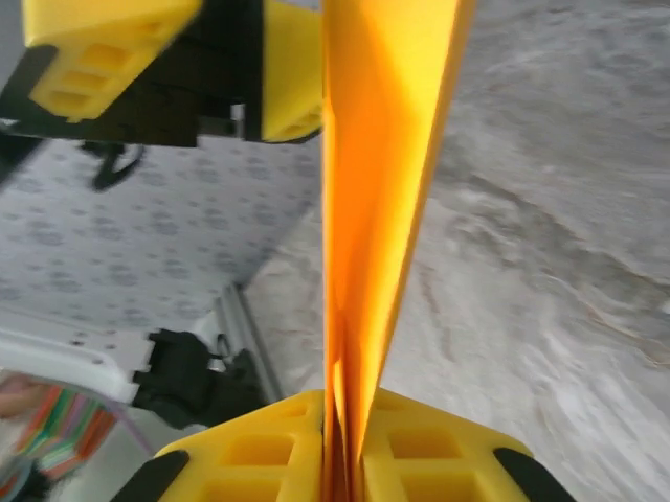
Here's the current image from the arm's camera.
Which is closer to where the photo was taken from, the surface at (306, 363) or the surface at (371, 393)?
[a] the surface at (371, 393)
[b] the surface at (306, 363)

a

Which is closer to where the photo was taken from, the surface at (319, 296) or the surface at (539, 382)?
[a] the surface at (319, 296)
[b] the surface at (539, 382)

b

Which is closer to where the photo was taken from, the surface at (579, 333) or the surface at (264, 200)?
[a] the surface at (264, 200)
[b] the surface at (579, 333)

b

